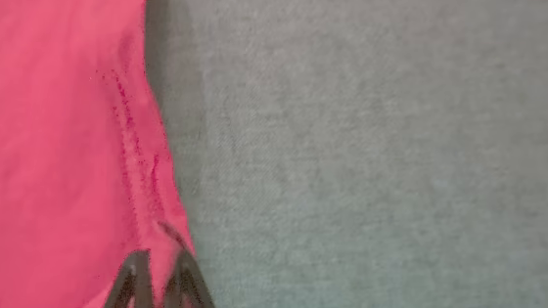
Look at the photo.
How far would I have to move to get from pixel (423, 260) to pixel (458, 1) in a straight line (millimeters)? Best guess: 104 mm.
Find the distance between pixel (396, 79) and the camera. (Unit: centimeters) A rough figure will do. I'd say 19 cm.
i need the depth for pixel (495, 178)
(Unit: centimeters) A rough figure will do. Approximately 17 cm.
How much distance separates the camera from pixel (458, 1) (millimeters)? It's about 208 mm away.
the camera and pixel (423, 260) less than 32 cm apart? Yes.
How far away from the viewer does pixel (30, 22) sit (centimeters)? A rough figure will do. That's 18 cm.
